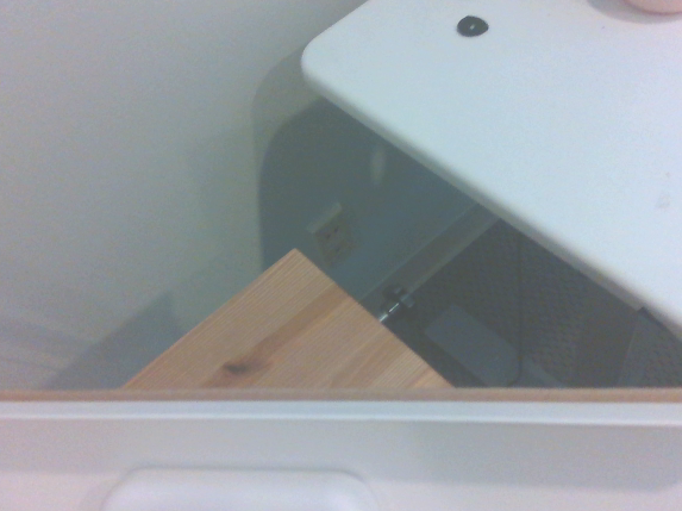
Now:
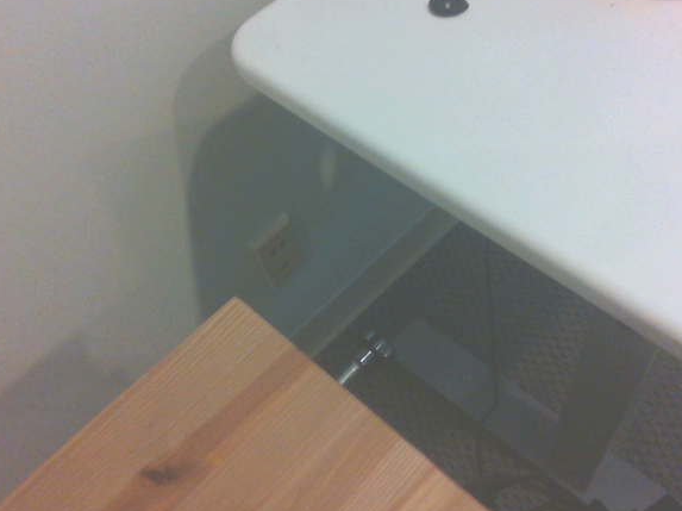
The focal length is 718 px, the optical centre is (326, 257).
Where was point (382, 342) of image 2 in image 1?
[407, 295]
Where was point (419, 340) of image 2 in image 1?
[456, 323]
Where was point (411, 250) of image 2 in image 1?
[452, 244]
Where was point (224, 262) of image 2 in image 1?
[285, 242]
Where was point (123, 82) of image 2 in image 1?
[212, 89]
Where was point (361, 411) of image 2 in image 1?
[383, 329]
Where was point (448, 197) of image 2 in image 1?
[460, 178]
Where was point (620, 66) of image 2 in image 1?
[606, 78]
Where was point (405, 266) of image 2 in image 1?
[446, 258]
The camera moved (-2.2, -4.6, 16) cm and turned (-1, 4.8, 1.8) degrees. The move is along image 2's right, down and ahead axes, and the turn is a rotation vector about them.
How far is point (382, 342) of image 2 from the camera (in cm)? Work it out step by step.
In image 1: (407, 295)
Lens distortion: small
With the camera's turn undone = (407, 295) rotated by (1, -4.8, -1.8) degrees = (347, 281)
Shift in y = 281 − 342 = -61 px
Pixels from centre = 281 − 257 = 24 px
Depth = (focal length × move down − pixels from centre × move ahead) / shift = (718 × (-4.6) − 24 × 16) / (-61) = (-3302.8 − 384) / (-61) = -3686.8 / (-61) = 60.4 cm
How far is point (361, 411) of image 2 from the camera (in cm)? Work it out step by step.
In image 1: (383, 329)
Lens distortion: small
With the camera's turn undone = (383, 329) rotated by (1, -4.8, -1.8) degrees = (325, 315)
Shift in y = 315 − 411 = -96 px
Pixels from centre = 315 − 257 = 58 px
Depth = (focal length × move down − pixels from centre × move ahead) / shift = (718 × (-4.6) − 58 × 16) / (-96) = (-3302.8 − 928) / (-96) = -4230.8 / (-96) = 44.1 cm
